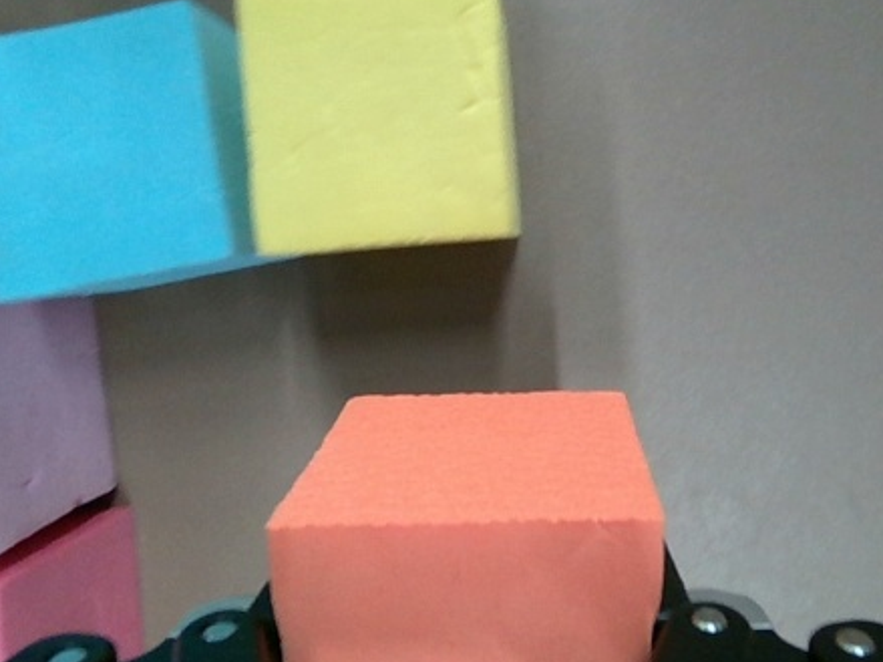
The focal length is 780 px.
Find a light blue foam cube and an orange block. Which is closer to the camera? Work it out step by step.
Light blue foam cube: at (99, 127), depth ≈ 17.4 cm
Orange block: at (465, 548), depth ≈ 11.2 cm
Depths: 11.2 < 17.4
Closer: orange block
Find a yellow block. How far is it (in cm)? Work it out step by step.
Pixel: (377, 75)
Opposite edges: (247, 121), (510, 99)
Apparent size = √((510 - 247)² + (121 - 99)²) = 264 px
Real size ≈ 5.9 cm
Depth = focal length × real size / apparent size = 780 × 5.9 / 264 = 17.4 cm
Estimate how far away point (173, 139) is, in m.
0.174
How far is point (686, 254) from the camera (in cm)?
23.1
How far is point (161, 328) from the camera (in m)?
0.234
